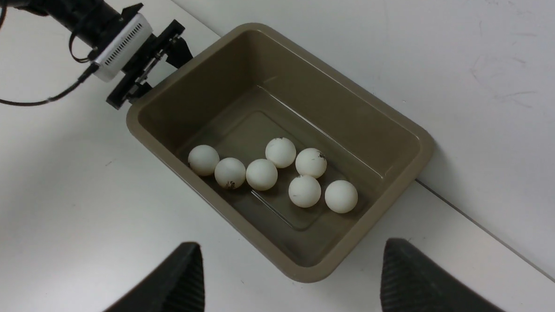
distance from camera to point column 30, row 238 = 0.535 metres
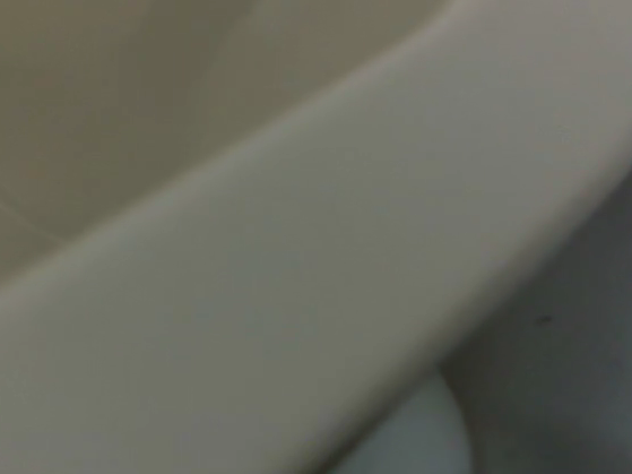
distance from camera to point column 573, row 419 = 0.114 metres
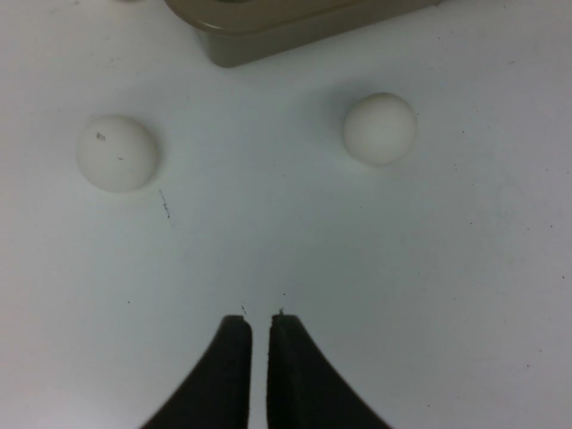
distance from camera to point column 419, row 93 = 0.351 metres
